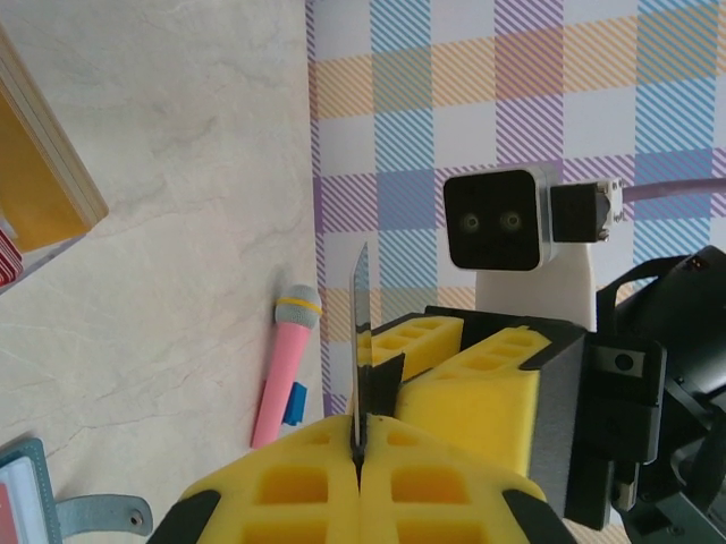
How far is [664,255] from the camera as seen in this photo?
0.586 meters

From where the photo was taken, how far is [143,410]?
0.994 feet

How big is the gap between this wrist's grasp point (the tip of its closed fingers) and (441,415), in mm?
31

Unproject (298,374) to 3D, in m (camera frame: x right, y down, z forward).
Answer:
(-0.073, 0.129, 0.568)

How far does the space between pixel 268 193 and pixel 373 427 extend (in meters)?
0.437

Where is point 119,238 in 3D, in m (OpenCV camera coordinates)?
(-0.153, -0.023, 0.286)

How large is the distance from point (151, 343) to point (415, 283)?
0.440 m

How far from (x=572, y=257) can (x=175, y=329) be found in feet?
0.919

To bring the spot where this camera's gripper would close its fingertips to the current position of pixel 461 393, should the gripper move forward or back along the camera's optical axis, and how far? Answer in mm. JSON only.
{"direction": "forward", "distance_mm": 23}

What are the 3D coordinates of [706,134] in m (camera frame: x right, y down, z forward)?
(0.448, -0.179, 0.565)

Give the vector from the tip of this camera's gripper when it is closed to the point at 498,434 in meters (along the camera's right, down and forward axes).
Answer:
(0.036, 0.007, 0.023)

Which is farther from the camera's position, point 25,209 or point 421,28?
point 421,28

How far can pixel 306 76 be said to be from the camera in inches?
23.84

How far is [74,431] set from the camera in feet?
0.821

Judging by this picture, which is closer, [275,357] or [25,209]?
[25,209]

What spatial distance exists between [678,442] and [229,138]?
0.400 meters

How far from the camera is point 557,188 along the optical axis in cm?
17.0

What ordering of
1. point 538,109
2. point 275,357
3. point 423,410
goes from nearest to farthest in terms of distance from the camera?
point 423,410, point 275,357, point 538,109

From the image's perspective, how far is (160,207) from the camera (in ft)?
1.060

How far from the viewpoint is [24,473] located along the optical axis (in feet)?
0.700

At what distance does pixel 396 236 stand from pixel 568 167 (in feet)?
0.849

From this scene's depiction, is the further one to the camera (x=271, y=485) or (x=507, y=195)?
(x=507, y=195)

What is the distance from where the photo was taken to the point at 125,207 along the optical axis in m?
0.290

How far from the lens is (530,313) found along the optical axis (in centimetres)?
18.3

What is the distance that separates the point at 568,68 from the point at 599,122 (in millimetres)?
85

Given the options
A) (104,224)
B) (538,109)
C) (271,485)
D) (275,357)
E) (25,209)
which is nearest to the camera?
(271,485)

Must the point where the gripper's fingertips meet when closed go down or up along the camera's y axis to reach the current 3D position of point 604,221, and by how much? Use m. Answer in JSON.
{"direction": "up", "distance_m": 0.055}
